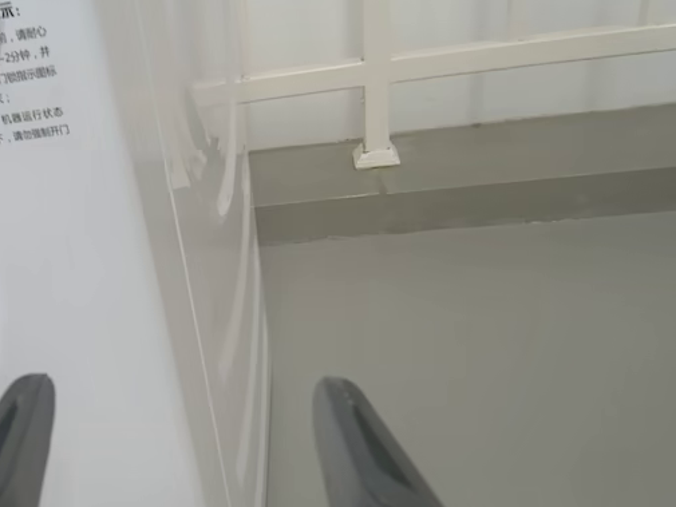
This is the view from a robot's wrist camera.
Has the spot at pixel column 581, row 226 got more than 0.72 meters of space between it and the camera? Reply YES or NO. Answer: YES
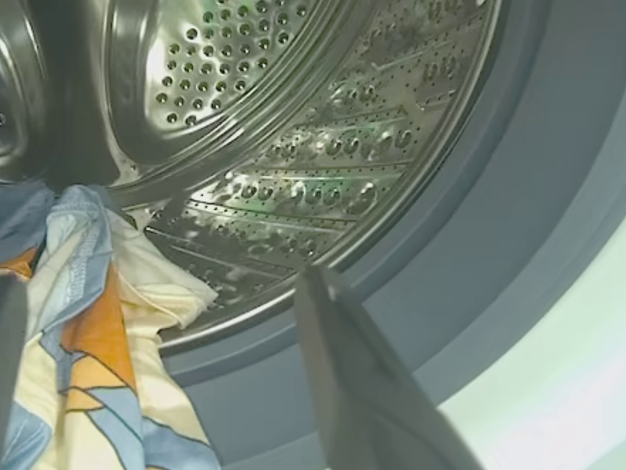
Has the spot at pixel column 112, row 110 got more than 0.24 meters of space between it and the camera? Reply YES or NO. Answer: YES
